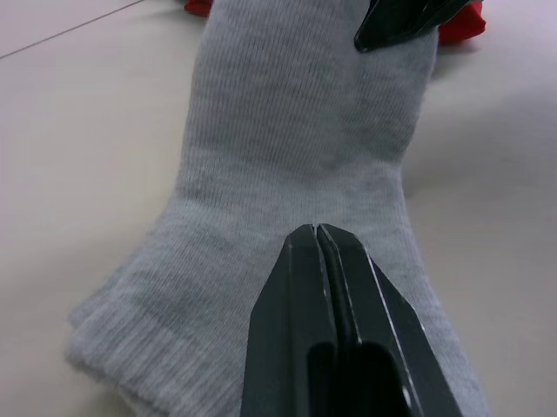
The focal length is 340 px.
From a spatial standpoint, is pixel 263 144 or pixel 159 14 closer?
pixel 263 144

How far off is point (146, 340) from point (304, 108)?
0.269 ft

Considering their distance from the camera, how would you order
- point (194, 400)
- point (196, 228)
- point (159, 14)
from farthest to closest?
point (159, 14), point (196, 228), point (194, 400)

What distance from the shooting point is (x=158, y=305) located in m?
0.075

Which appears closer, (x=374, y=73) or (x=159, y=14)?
(x=374, y=73)

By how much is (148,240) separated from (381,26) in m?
0.101

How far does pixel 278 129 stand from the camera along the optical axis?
114 millimetres

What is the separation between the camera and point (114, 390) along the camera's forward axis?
0.065 metres

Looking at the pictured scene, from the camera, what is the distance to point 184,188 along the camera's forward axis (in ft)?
0.344

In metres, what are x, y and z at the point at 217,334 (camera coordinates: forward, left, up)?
(0.077, 0.013, -0.029)

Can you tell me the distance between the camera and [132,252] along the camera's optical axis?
3.36 inches

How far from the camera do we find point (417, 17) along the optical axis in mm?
119

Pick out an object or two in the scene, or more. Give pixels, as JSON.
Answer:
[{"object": "t-shirt", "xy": [457, 26]}]

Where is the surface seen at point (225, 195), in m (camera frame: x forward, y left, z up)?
(0.107, 0.016, 0.004)

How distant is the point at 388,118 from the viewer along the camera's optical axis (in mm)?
123

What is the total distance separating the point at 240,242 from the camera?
0.098 meters

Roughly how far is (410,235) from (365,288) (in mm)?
52

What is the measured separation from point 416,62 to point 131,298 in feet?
0.408
